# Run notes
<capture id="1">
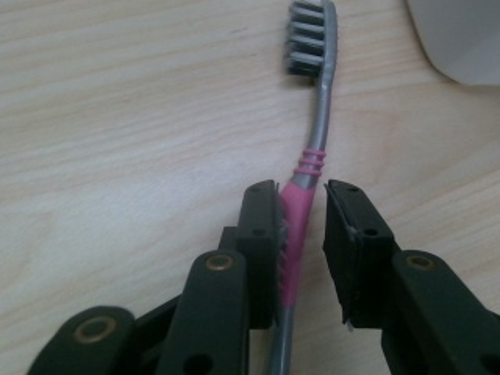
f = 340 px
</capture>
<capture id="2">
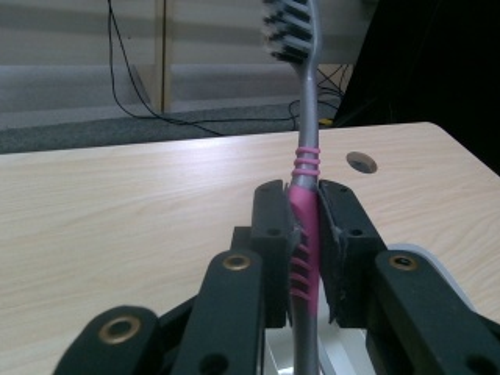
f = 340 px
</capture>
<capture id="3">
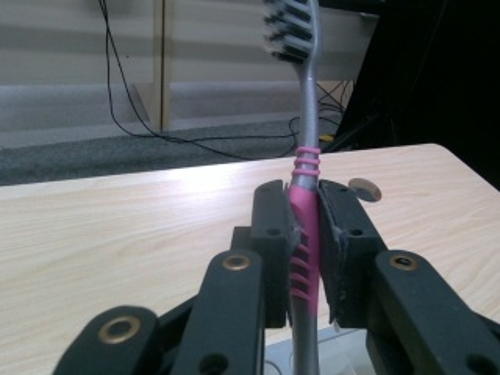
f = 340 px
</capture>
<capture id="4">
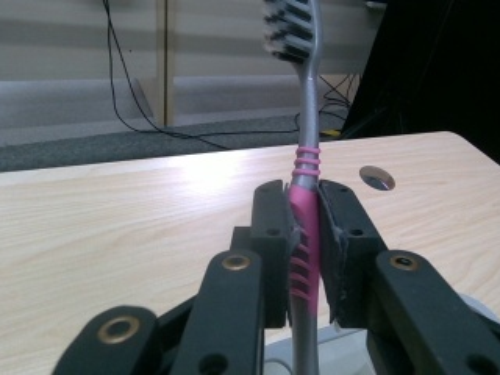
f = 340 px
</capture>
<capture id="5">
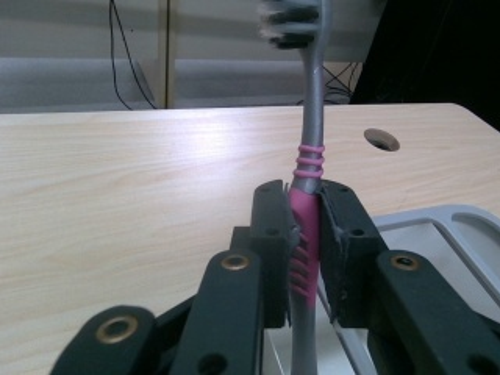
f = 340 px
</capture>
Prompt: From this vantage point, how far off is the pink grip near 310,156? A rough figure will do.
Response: 10 cm

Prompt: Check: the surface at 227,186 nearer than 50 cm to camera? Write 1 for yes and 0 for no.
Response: 1

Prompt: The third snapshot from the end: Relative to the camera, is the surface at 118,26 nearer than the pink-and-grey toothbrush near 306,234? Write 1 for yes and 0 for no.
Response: 0

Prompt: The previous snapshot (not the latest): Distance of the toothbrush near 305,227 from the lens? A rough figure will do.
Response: 10 cm

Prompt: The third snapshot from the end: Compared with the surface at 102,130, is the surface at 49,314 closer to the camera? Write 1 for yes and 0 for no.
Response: 1

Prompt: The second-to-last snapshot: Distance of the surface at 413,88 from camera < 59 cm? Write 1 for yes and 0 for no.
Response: 0

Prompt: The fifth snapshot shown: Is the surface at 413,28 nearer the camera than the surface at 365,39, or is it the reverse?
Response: the surface at 413,28

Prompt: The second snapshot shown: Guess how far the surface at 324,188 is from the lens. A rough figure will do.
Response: 10 cm

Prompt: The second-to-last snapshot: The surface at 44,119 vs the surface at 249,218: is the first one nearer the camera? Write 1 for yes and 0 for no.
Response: 0

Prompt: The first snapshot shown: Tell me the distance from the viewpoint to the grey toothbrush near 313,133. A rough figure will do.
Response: 12 cm

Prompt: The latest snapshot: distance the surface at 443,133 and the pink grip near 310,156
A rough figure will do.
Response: 46 cm

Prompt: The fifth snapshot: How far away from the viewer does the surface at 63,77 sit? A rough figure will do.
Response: 134 cm

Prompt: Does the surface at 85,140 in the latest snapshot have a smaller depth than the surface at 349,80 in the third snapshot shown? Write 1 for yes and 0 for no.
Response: 1

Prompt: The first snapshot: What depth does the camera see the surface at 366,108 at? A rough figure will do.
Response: 12 cm

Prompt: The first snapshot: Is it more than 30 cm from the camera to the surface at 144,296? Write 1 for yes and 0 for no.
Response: 0

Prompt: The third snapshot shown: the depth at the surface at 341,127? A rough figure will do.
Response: 163 cm

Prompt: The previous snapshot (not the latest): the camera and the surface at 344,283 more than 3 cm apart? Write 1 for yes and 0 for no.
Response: 1

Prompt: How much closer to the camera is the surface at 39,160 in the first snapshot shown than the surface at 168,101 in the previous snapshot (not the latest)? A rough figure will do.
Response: 137 cm

